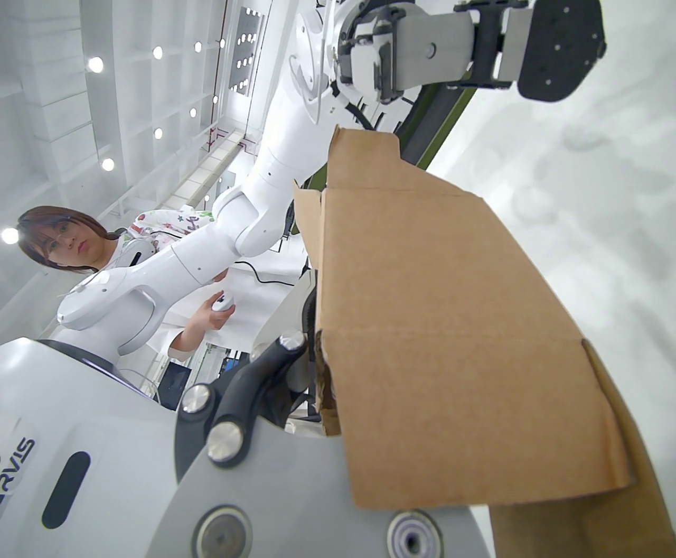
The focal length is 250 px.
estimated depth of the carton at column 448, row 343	6.5 cm
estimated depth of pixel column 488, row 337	6.6 cm
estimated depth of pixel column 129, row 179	488.9 cm
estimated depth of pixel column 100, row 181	430.3 cm
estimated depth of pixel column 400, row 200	11.0 cm
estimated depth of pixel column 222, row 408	6.2 cm
